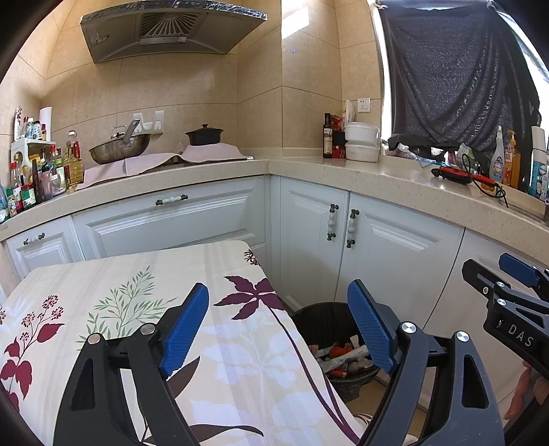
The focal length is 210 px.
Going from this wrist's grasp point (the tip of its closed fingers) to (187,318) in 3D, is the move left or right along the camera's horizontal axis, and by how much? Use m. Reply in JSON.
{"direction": "left", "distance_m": 0.042}

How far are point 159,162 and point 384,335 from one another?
78.1 centimetres

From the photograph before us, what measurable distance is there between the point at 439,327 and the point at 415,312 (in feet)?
0.289

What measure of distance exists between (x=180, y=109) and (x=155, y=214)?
755 mm

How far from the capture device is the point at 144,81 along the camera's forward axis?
789 mm

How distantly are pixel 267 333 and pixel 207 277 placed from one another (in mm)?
177

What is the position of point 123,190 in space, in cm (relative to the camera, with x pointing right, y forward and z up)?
(-49.1, 53.3, 12.7)

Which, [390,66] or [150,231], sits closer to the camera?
[150,231]

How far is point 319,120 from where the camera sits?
39.31 inches

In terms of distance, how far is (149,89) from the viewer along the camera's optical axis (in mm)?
831

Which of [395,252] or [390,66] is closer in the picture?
[395,252]

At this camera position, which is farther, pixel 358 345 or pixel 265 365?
pixel 358 345

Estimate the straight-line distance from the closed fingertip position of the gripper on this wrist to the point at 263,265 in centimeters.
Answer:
88.9

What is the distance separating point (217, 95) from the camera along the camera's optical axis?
1083 mm

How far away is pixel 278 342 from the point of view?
0.246 meters

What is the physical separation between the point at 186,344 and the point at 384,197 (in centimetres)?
49.8

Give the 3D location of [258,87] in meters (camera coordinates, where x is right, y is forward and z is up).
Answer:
(-0.105, 0.958, 0.779)

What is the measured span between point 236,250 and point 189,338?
40.0 centimetres

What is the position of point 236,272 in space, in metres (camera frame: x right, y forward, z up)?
(-0.080, 0.398, -0.082)

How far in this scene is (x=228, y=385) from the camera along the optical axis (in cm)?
18.3

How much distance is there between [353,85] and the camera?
94.4 centimetres

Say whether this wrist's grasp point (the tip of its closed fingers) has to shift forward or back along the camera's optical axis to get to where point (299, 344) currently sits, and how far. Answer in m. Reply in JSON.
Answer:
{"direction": "forward", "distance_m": 0.110}

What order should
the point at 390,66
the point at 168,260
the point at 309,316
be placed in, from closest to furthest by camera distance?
the point at 168,260 → the point at 309,316 → the point at 390,66

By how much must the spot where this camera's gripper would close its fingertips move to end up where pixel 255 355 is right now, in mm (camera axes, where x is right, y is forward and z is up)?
(-27, 95, -119)

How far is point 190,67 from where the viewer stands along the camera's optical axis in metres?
0.905

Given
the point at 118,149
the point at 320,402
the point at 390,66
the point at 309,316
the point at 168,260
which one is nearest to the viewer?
the point at 320,402

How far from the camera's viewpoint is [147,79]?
79.3cm
